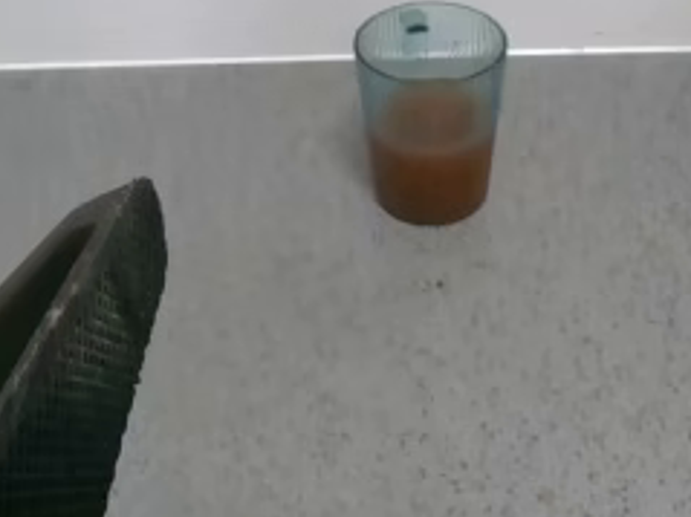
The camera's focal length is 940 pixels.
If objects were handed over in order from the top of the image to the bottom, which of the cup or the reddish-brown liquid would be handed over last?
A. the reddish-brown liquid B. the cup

A. the reddish-brown liquid

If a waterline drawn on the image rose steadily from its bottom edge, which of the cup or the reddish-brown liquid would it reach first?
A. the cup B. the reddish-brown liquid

B. the reddish-brown liquid

